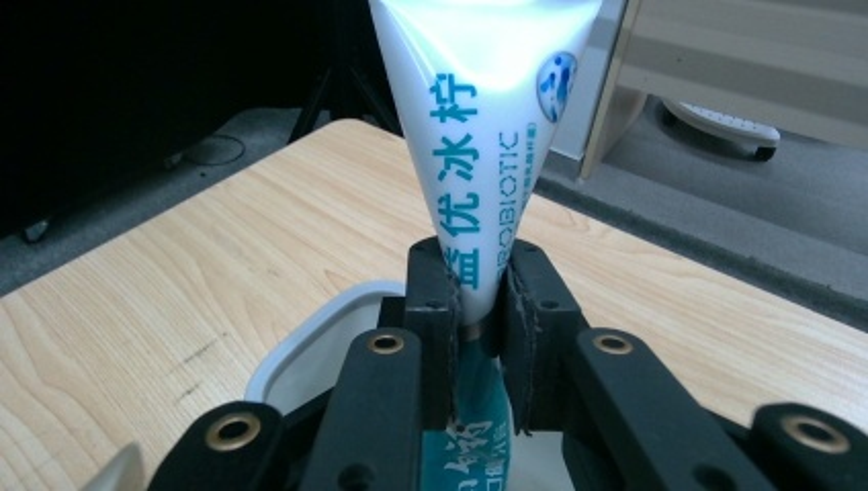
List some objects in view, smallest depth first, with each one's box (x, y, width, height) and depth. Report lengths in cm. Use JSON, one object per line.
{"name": "white plastic container", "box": [246, 280, 327, 211], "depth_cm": 17.0}
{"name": "white power strip", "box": [663, 100, 117, 62], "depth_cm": 148.0}

